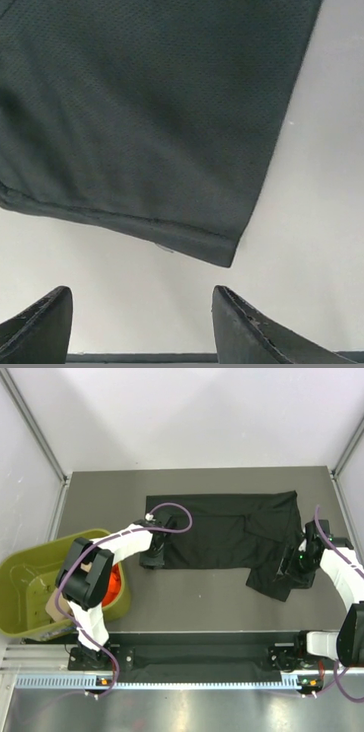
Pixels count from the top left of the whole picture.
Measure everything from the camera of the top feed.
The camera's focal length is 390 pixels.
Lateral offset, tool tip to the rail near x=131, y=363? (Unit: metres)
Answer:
Close to 0.012 m left.
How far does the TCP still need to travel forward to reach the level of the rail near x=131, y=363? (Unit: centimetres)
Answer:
Still 4.8 cm.
